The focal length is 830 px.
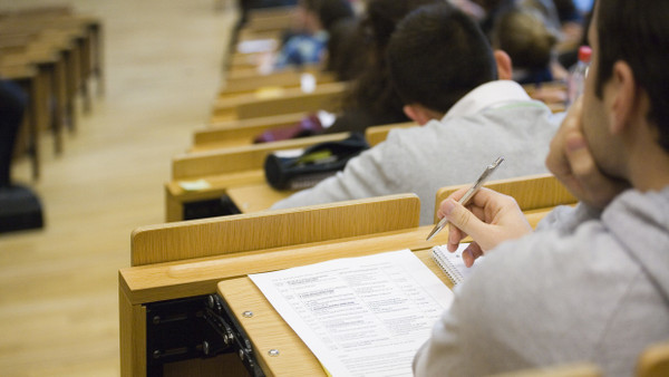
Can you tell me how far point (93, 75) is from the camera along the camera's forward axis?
22.2 feet

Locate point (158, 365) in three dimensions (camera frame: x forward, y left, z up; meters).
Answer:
(1.41, 0.30, -0.30)

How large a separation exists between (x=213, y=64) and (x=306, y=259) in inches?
251

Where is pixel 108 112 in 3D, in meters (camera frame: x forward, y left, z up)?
(5.98, 1.63, 0.55)

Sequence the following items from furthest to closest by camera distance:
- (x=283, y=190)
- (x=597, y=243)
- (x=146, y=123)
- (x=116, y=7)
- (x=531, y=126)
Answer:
1. (x=116, y=7)
2. (x=146, y=123)
3. (x=283, y=190)
4. (x=531, y=126)
5. (x=597, y=243)

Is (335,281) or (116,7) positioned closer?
(335,281)

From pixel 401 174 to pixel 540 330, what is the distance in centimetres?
93

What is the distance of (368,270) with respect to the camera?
1.35 metres

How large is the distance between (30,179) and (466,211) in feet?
12.5

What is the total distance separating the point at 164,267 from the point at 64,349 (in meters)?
1.56

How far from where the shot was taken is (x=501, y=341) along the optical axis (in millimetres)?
835

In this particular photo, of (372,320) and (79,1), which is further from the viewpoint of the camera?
(79,1)

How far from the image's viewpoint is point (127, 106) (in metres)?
6.11

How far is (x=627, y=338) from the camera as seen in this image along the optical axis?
0.78 m

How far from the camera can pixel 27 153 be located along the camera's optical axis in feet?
16.1

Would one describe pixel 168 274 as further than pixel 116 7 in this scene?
No

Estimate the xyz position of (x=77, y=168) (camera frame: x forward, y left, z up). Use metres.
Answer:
(4.76, 1.48, 0.11)

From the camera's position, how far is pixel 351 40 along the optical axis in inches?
145

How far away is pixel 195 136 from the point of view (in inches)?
115

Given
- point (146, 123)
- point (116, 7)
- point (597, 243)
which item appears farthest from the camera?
point (116, 7)

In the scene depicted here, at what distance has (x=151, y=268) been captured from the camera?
139 centimetres

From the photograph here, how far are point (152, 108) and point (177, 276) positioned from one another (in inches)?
193

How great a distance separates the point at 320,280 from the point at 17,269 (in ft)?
8.05
